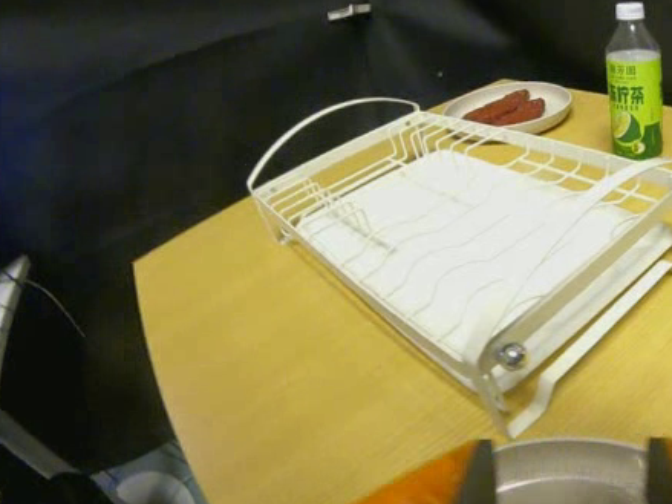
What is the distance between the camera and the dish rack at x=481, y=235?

0.447 metres

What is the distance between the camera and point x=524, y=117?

0.628 metres

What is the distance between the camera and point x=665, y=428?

0.219 metres

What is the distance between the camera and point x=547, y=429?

0.257 metres

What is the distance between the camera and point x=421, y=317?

0.385 metres

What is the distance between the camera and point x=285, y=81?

1.050 metres

